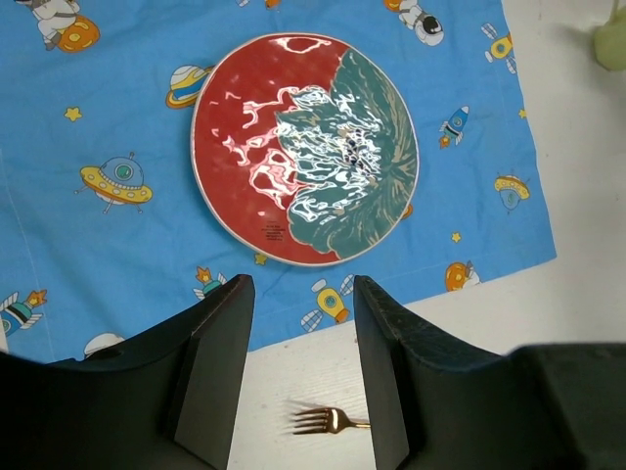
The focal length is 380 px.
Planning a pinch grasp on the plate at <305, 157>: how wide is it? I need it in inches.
8.4 inches.
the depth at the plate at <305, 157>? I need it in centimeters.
35.9 centimeters.
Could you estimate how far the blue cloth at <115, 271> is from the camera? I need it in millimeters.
315 millimeters.
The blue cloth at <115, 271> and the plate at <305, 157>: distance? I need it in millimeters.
192 millimeters.
